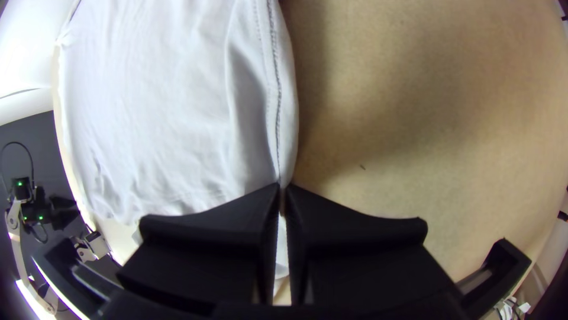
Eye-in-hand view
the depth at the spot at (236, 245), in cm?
3.7 centimetres
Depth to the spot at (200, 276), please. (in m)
0.030 metres
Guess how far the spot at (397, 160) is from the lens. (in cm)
9.9 centimetres
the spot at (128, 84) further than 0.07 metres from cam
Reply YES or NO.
YES
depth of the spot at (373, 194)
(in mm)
107 millimetres
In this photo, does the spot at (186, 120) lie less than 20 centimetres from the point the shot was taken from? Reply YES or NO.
YES
